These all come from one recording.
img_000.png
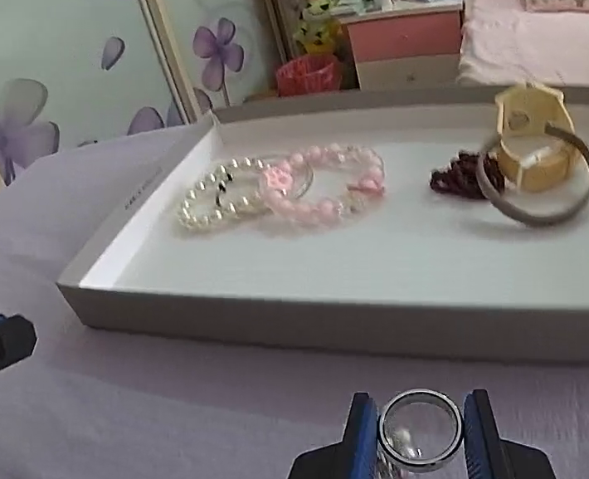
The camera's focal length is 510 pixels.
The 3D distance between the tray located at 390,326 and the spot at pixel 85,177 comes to 40.7 centimetres.
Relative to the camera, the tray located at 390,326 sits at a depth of 19.3 centimetres.
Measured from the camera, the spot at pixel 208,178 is 36.5 centimetres away.
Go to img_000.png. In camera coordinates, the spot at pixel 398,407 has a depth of 12.3 centimetres.
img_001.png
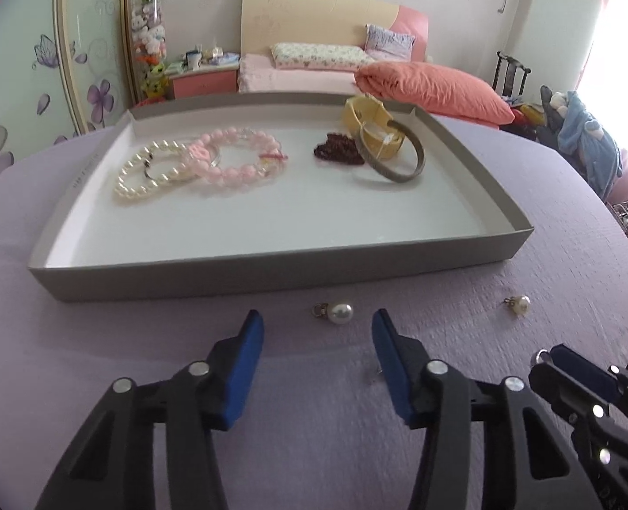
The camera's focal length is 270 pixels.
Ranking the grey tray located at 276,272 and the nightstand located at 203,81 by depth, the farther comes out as the nightstand.
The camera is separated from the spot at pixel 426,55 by 173.3 centimetres.
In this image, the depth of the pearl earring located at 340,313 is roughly 12.8 centimetres.
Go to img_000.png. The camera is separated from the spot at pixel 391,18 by 178.8 centimetres.
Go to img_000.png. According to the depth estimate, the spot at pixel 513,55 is 119.2 centimetres from the camera.
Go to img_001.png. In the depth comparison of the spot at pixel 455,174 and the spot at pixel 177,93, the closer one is the spot at pixel 455,174.
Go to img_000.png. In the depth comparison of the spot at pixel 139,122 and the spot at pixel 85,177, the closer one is the spot at pixel 85,177.
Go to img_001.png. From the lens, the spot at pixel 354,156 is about 21.5 centimetres away.
